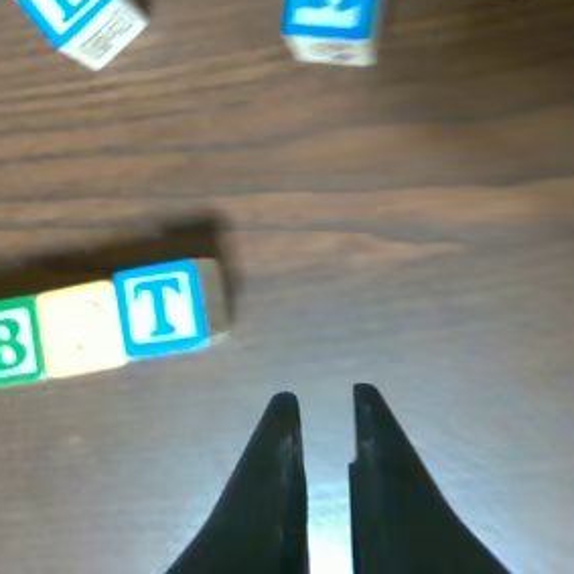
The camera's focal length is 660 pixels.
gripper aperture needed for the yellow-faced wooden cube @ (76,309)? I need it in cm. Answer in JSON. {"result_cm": 2.8}
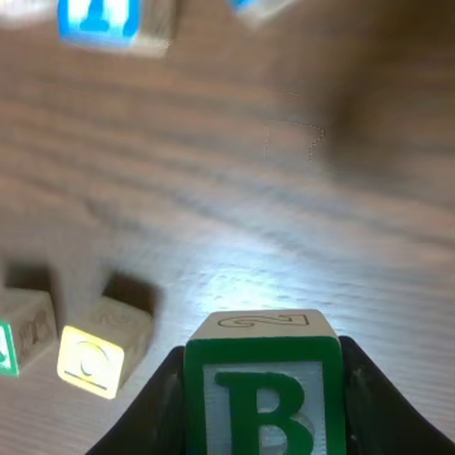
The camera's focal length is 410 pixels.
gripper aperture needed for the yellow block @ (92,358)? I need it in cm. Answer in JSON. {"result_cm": 3.0}
